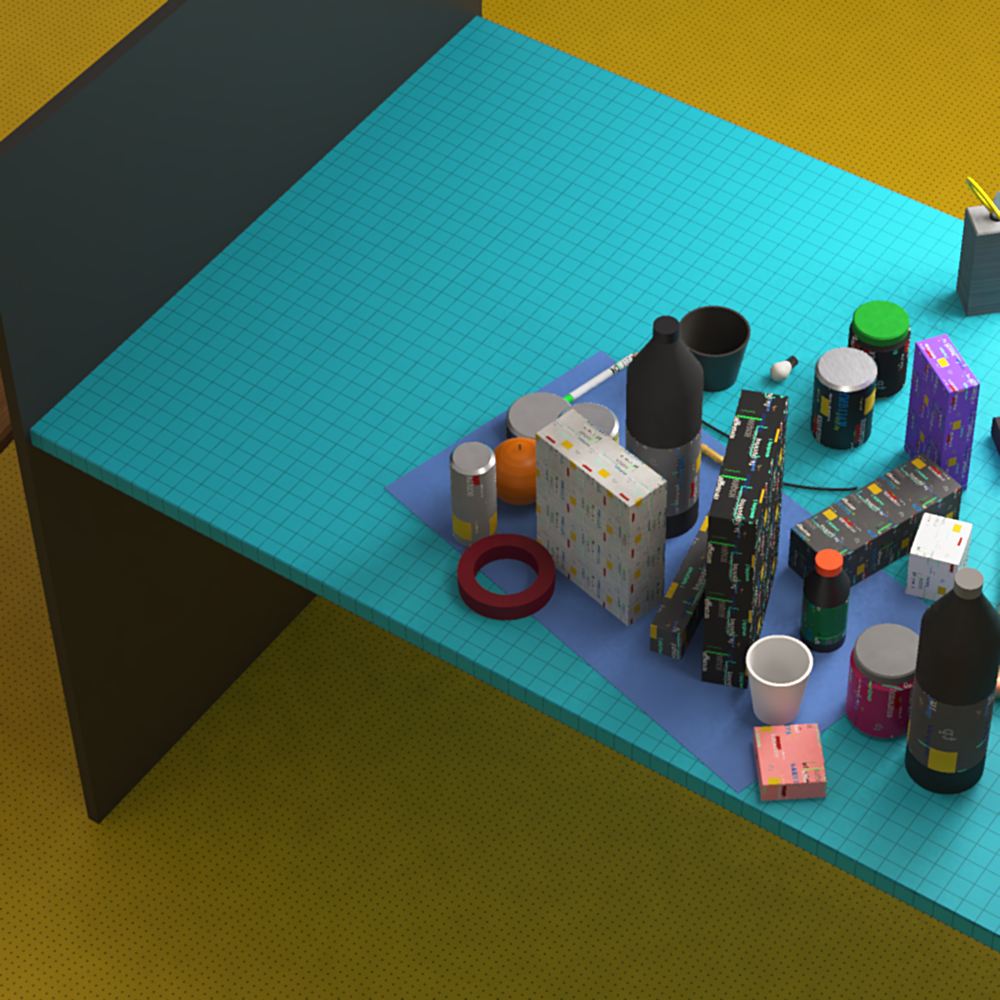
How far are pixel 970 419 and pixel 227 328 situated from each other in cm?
95.2

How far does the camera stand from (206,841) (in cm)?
442.3

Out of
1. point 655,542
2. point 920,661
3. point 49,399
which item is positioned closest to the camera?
point 920,661

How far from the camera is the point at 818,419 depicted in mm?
3790

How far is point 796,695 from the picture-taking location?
3.484 metres

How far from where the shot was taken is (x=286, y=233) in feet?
13.436

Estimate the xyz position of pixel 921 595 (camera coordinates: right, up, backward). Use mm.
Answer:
(488, -111, -3647)

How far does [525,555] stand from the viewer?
12.099 ft

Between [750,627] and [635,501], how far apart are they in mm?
189

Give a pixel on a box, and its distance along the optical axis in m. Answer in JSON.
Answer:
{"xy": [876, 520], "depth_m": 3.644}

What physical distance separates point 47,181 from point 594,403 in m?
0.691

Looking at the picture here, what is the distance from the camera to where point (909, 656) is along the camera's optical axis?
3.451 meters

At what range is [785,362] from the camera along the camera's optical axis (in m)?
3.888

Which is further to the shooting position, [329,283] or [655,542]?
[329,283]

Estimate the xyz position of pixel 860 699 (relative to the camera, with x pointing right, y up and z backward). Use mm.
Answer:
(398, -220, -3476)

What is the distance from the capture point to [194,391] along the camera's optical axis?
12.807 ft

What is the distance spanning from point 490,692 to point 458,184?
32.52 inches

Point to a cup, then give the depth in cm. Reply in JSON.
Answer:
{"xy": [778, 678], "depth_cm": 354.5}

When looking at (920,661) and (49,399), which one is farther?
(49,399)
